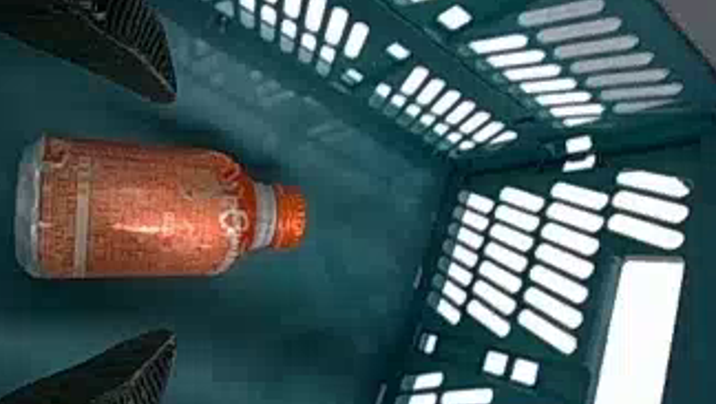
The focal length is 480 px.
Not the pixel distance, the real one: how far is point <1, 248> from point <622, 175>? Reply in plain English.
The distance from point <1, 248> to point <622, 175> is 34 cm.
Between point <434, 376> and point <239, 235>, how far is it? Reply in plain English.
From point <239, 235> to point <434, 376> it is 17 cm.
In the actual world, the orange bottle @ <135, 210> is how far from point <261, 358>? Reply in plain English.
Going straight from the orange bottle @ <135, 210> to point <261, 358> covers 15 cm.
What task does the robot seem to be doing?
Handling a bottle in a basket
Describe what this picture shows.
An orange bottle with an orange cap lies in a dark teal plastic basket with slotted sides, with two black gripper fingers at the left.
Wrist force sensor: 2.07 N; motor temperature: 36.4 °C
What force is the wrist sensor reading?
2.07 N
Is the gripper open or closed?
The gripper is open.
